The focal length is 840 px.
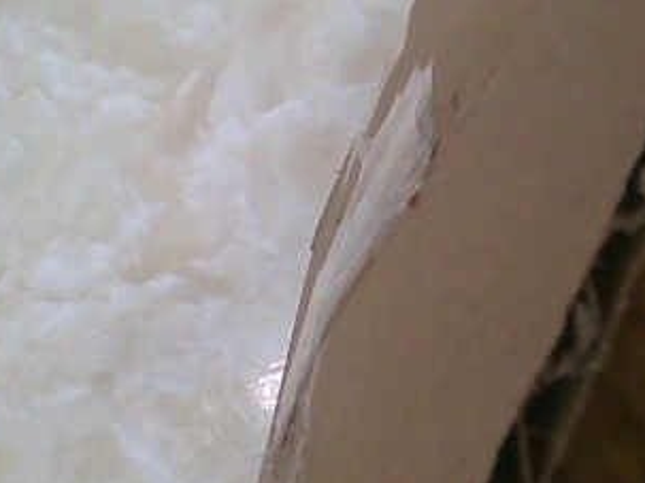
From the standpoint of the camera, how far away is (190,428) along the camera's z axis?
0.363 m

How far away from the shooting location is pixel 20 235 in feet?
1.250

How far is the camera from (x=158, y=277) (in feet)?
1.196

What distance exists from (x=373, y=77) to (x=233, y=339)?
0.124m

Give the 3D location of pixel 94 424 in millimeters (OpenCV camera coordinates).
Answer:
(-103, 82, 374)

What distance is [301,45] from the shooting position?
347mm

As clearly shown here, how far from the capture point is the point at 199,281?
36.0 cm

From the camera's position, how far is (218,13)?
0.355m

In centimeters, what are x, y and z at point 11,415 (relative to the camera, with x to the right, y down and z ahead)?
(-14.5, 8.1, 38.4)

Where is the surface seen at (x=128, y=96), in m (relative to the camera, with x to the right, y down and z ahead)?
(-0.085, -0.064, 0.366)

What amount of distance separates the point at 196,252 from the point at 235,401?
0.216 feet

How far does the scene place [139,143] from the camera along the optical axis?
0.365 metres

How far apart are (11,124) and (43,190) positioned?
0.114 ft

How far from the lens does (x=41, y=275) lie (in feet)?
1.242

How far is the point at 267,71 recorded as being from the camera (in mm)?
350
